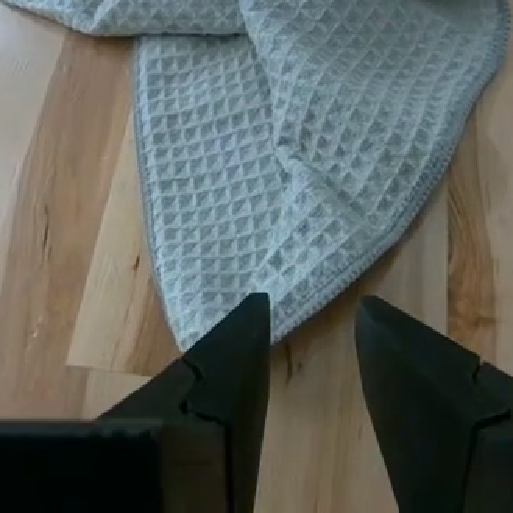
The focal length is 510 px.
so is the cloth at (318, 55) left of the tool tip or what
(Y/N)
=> N
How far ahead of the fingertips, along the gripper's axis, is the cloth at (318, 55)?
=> 12.4 centimetres forward.
